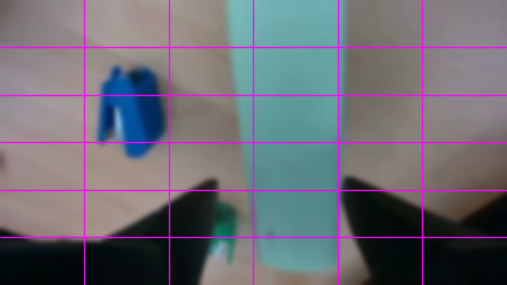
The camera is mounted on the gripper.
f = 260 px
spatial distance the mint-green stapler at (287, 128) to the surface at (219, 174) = 8.5 centimeters
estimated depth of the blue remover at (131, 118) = 10.7 centimeters
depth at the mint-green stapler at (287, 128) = 6.5 centimeters
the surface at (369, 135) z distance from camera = 11.7 centimeters
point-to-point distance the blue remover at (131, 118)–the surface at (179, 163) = 4.2 centimeters
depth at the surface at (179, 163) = 14.1 centimeters
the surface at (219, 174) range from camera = 14.2 centimeters
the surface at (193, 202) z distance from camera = 7.9 centimeters
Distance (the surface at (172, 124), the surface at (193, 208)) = 6.3 centimeters
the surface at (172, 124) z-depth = 12.7 centimeters
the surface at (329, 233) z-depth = 7.9 centimeters
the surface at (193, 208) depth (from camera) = 7.6 centimeters
